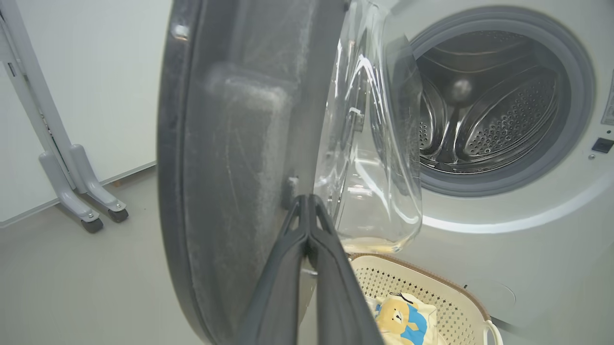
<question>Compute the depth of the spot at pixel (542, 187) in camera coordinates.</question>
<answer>40.4 cm</answer>
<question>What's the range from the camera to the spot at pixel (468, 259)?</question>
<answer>51.3 cm</answer>
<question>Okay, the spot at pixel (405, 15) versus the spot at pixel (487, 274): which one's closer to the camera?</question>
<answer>the spot at pixel (405, 15)</answer>
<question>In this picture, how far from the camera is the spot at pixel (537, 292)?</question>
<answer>46.4 cm</answer>
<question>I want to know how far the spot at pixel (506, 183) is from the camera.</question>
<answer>43.0 cm</answer>
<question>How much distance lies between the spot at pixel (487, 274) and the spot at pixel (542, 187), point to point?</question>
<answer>22.7 cm</answer>
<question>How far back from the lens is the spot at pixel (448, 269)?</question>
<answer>54.9 cm</answer>
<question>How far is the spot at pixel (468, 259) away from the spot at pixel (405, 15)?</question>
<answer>51.6 cm</answer>
